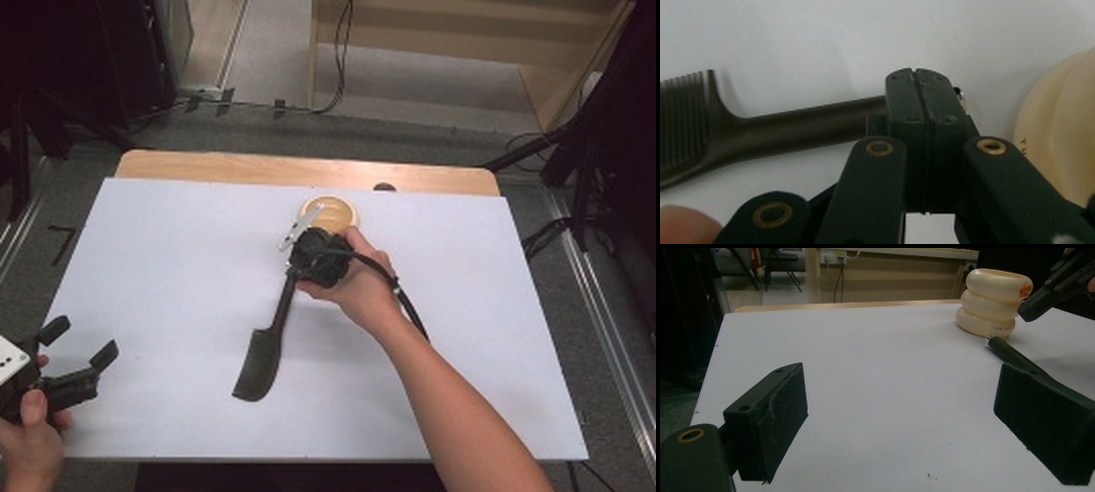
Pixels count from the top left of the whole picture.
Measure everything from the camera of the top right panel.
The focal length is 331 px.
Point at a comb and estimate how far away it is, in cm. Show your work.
Position in the image: (662, 131)
Edges: (709, 69), (729, 163)
Span in the image = sqrt((729 - 709)^2 + (163 - 69)^2) = 96 px
Real span ≈ 4.6 cm
Depth = focal length * real span / span in the image = 331 * 4.6 / 96 = 15.9 cm
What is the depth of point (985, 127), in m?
0.171
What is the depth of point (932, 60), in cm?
17.4
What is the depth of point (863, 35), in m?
0.172
